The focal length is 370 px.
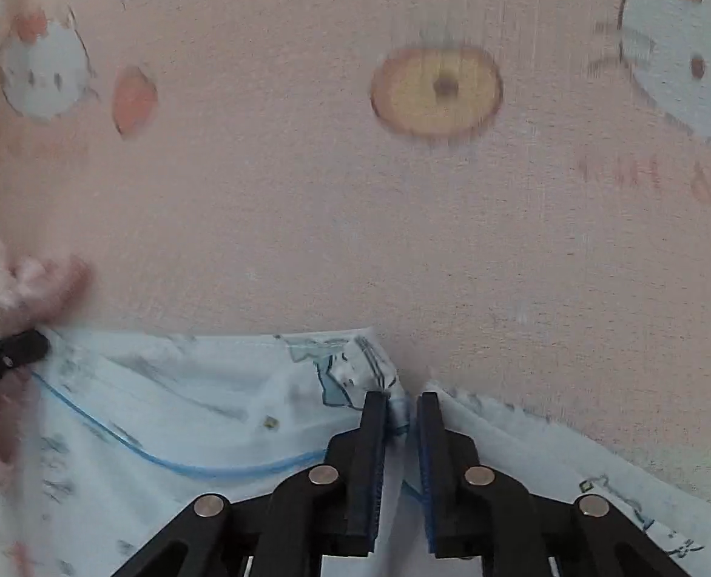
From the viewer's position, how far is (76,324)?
0.219 meters

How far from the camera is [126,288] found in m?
0.208

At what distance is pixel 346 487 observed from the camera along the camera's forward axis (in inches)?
2.94

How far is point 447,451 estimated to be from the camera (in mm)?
81

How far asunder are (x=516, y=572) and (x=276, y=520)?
4.5cm

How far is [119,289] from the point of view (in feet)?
0.689

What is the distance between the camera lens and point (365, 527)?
65 mm

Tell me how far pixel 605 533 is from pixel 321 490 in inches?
2.29

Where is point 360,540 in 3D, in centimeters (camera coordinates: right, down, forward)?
(0.0, 5.1, 6.3)

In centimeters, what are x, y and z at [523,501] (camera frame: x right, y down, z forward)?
(3.1, 4.0, 5.7)

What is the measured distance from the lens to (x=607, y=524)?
0.047m

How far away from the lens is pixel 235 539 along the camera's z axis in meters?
0.060

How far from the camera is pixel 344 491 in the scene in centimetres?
7.4

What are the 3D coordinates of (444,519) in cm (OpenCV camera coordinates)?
(1.6, 4.4, 6.0)

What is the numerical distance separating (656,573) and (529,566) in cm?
2.5
